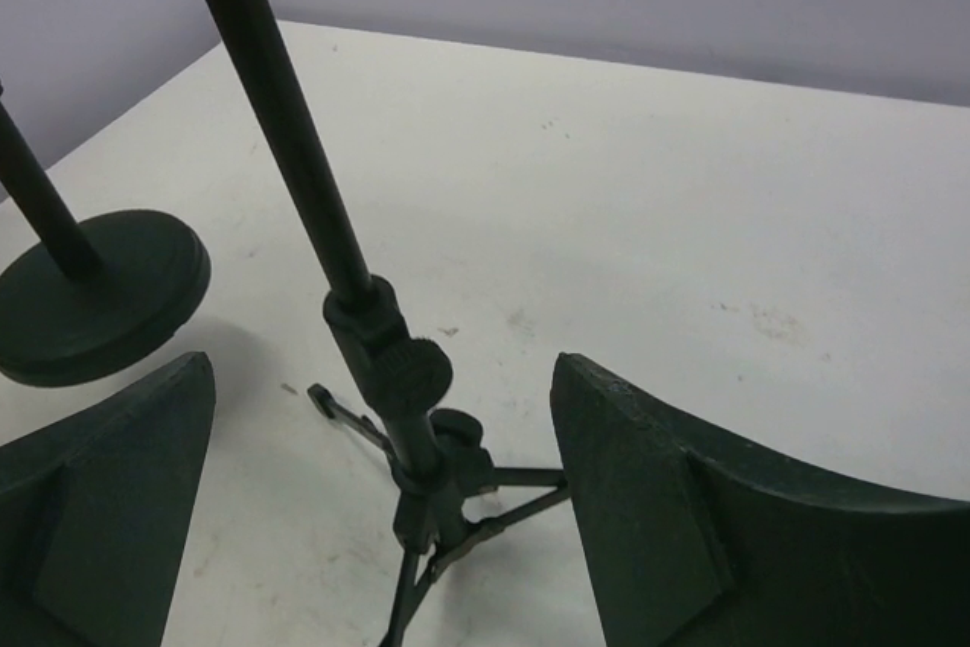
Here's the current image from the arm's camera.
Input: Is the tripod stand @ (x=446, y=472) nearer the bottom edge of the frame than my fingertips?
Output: yes
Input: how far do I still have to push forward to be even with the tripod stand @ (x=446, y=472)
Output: 1.3 centimeters
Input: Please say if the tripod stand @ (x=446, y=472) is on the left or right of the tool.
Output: right
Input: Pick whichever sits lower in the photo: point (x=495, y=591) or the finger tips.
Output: point (x=495, y=591)
